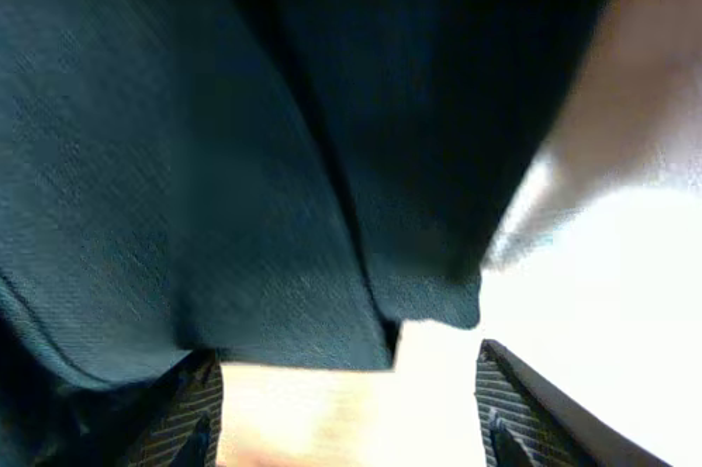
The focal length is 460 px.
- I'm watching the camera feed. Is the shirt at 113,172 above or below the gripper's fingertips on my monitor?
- Above.
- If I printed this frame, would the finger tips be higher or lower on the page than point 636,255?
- Lower.
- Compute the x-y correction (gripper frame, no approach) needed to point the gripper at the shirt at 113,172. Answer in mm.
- Left: 43 millimeters and up: 43 millimeters.
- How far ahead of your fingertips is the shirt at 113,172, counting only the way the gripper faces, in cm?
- Around 0.8 centimeters.
